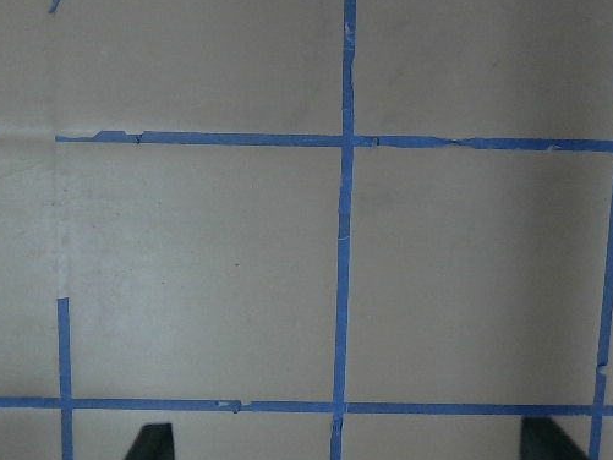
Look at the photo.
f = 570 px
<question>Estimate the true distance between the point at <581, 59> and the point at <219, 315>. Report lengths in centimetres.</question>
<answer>38.2 centimetres.</answer>
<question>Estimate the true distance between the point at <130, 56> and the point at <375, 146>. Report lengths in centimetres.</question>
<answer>22.0 centimetres.</answer>
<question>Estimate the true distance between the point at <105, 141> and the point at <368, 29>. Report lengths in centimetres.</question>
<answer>24.2 centimetres.</answer>
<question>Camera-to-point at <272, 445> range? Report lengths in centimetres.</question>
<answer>52.1 centimetres.</answer>
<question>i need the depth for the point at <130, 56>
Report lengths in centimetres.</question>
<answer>47.7 centimetres.</answer>
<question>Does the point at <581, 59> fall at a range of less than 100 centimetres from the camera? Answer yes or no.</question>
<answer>Yes.</answer>
